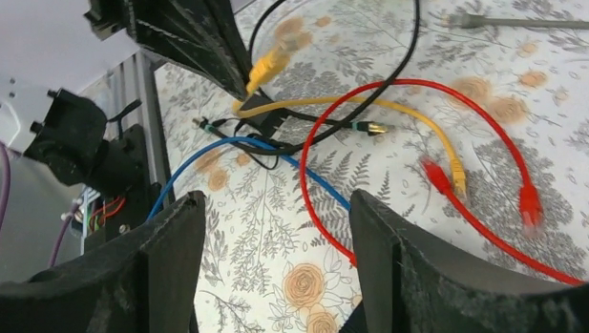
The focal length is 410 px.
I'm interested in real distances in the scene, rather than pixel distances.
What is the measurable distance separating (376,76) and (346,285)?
23.1cm

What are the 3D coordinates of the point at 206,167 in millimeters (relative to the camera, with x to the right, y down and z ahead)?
(-109, 1, 506)

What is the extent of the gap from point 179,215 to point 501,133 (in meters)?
0.32

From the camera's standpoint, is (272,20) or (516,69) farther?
(272,20)

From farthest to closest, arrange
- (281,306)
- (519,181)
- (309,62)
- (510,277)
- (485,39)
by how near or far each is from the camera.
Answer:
(309,62), (485,39), (281,306), (519,181), (510,277)

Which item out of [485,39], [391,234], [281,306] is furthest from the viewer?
[485,39]

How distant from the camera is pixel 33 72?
28.13 inches

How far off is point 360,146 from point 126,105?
0.43 meters

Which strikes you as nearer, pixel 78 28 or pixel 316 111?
pixel 316 111

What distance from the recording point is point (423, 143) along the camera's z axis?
39.2 centimetres

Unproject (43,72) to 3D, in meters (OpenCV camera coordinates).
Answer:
(-0.456, -0.170, 0.720)

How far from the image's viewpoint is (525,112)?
0.36m

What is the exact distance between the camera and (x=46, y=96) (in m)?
0.43

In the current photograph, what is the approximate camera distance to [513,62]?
1.291 feet

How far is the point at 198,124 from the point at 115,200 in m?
0.15

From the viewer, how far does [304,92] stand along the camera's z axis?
0.50 m

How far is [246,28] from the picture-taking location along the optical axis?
0.63 meters

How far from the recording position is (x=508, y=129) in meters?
0.36

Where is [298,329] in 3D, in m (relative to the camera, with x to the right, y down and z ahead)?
(0.003, 0.138, 0.355)

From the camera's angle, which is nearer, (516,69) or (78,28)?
(516,69)

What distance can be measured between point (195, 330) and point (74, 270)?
1.159 ft

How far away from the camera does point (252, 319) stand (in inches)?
14.89

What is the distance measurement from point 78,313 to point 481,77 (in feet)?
1.36
